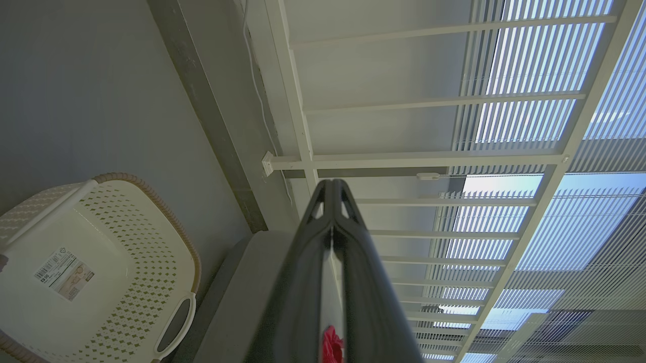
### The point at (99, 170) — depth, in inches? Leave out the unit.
16.5

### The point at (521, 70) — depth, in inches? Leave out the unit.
28.2

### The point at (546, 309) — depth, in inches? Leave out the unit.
58.7

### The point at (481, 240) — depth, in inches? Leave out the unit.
43.1

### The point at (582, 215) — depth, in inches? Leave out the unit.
41.0

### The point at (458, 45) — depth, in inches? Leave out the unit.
30.8

